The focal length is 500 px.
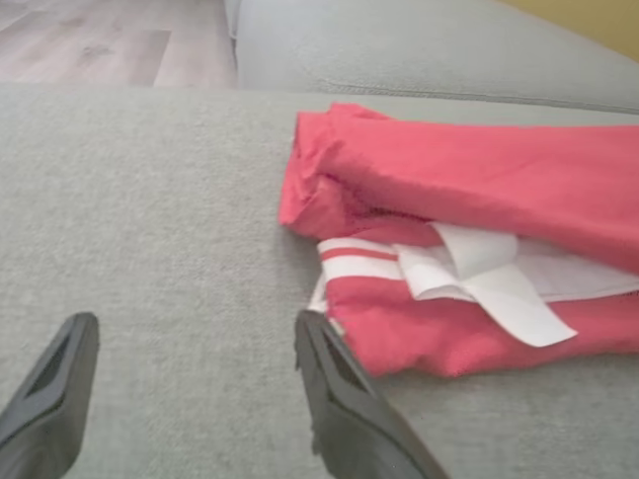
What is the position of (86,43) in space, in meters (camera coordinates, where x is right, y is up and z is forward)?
(-0.902, 0.784, 1.866)

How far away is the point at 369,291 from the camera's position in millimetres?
184

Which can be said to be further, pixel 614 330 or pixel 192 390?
pixel 614 330

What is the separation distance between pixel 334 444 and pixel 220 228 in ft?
0.52

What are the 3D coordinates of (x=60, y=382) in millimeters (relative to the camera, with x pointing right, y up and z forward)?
(-42, -24, 74)

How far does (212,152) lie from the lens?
0.29 m

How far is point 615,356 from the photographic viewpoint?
209 mm

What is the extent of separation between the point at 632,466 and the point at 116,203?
0.732ft

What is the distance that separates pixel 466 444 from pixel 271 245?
108 millimetres

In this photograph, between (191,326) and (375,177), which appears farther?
(375,177)

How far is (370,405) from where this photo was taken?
0.08 meters

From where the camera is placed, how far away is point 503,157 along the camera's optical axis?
24.7 centimetres

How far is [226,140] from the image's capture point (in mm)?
307

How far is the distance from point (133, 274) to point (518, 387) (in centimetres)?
14.8

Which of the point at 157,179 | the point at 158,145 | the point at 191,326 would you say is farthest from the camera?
the point at 158,145

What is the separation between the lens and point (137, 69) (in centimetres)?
165.2

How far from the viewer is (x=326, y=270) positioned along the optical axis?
7.44 inches

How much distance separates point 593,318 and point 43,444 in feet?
0.64

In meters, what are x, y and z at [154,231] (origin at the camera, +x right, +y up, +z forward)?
(-0.074, 0.004, 0.217)

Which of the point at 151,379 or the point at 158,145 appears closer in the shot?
the point at 151,379

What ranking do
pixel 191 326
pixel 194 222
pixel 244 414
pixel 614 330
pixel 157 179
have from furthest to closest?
pixel 157 179 > pixel 194 222 > pixel 614 330 > pixel 191 326 > pixel 244 414

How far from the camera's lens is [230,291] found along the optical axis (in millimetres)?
196

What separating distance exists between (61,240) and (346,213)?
12.3 cm
